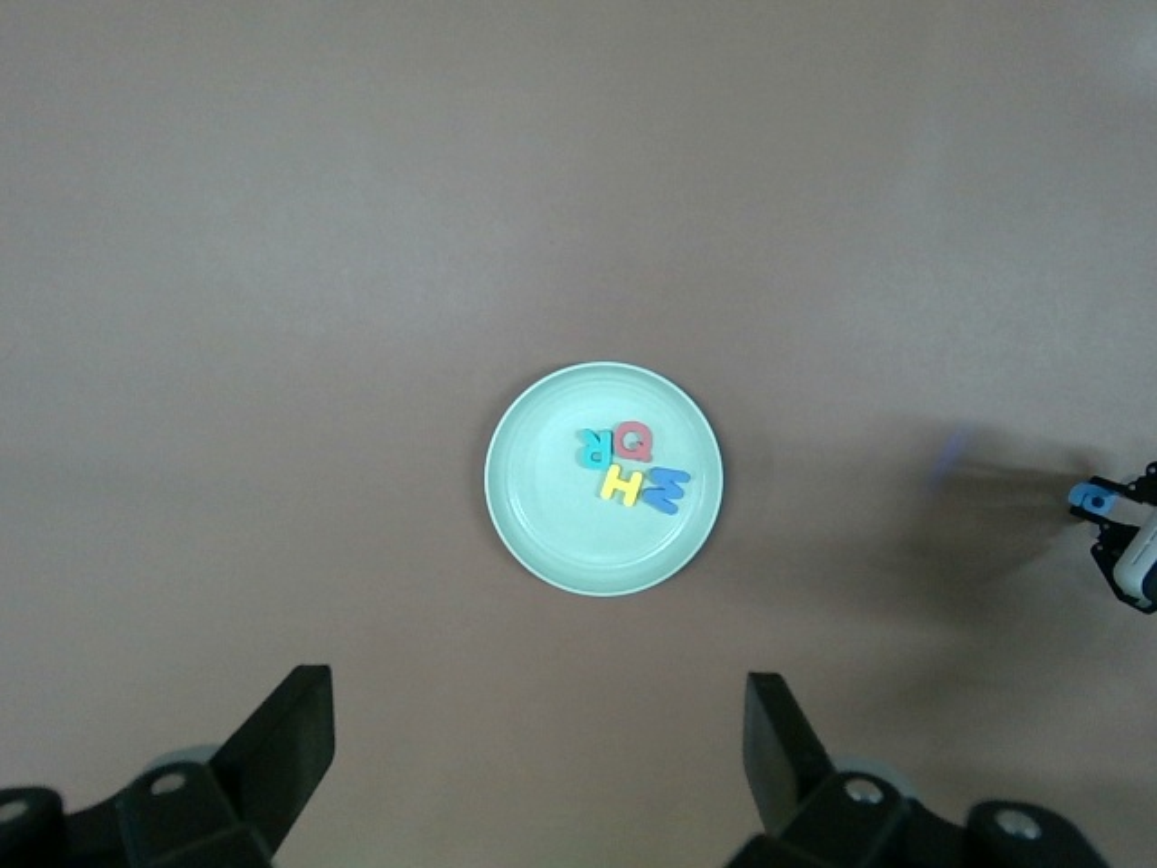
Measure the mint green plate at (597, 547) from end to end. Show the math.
Real size ≈ 19.9 cm
Edge pixels: (485, 479), (722, 479)
Apparent size = 722 − 485 = 237 px
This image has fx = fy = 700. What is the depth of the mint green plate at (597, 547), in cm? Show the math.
Distance from the camera = focal length × real size ÷ apparent size = 700 × 19.9 ÷ 237 = 58.8 cm
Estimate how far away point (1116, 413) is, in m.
0.603
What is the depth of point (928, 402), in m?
0.603
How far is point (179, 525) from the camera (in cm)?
62.3
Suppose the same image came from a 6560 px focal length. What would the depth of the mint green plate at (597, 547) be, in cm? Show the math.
Distance from the camera = focal length × real size ÷ apparent size = 6560 × 19.9 ÷ 237 = 550.8 cm
